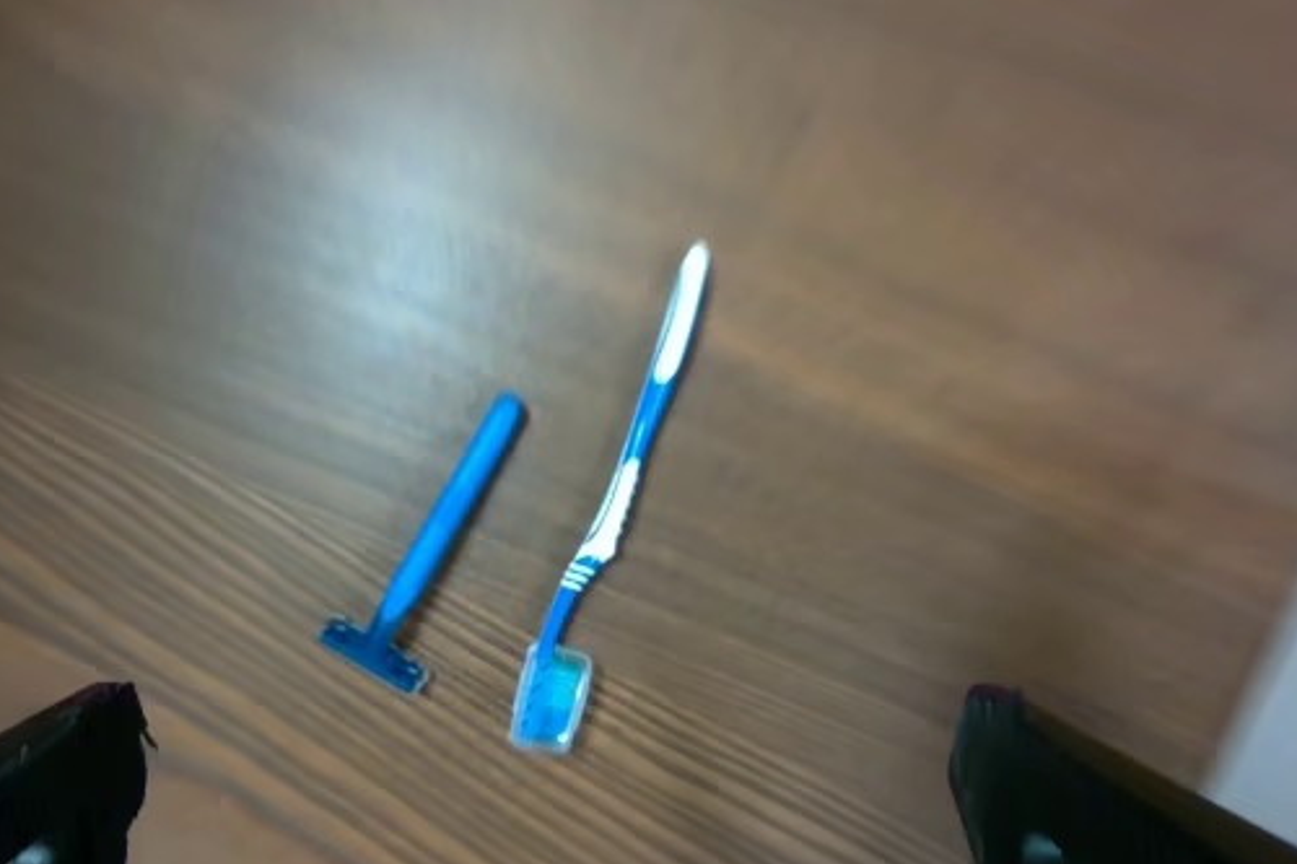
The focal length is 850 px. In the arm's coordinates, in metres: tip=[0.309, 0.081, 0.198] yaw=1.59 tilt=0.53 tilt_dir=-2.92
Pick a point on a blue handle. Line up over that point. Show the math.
Blue handle: pixel (491, 442)
Going straight down, the gripper lands at: (619, 557)
Offset right in the picture ≈ -0.046 m
Offset up in the picture ≈ 0.042 m
Picture right, in the arm's axes = (cos(yaw), sin(yaw)) = (cos(1.59), sin(1.59)) = (-0.019, 1.000)
Picture up, in the arm's axes = (-sin(yaw), cos(yaw)) = (-1.000, -0.019)
Move = offset right × picture right + offset up × picture up = -0.046 × (-0.019, 1.000) + 0.042 × (-1.000, -0.019) = (-0.041, -0.047) m
Goal = tip + move = (0.309, 0.081) + (-0.041, -0.047) = (0.268, 0.034) m
Length of the move = √((-0.041)² + (-0.047)²) = 0.062 m
Lined up to begin with (within 0.02 m)? 0.062 ≥ 0.02, so no
